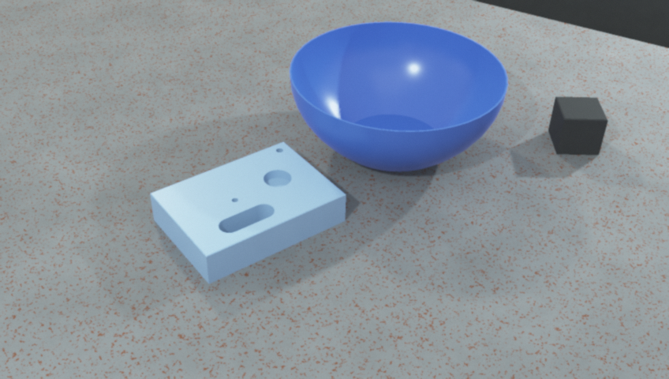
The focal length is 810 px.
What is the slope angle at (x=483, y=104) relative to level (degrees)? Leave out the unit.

58

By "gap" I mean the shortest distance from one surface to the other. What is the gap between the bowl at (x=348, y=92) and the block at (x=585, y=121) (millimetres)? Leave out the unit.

54

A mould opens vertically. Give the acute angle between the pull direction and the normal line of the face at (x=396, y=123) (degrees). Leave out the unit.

0

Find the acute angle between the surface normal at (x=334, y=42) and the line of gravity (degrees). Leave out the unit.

80

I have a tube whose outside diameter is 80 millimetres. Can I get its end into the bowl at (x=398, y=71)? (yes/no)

Yes

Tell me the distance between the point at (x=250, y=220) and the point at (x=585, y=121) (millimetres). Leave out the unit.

272

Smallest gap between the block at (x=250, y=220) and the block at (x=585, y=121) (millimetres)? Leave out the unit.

190

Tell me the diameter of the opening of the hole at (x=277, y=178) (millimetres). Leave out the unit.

20

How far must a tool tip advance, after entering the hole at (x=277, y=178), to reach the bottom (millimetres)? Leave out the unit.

7

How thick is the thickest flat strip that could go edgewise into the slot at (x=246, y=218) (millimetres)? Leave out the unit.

15

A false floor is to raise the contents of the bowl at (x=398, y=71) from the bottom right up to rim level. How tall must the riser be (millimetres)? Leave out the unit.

64

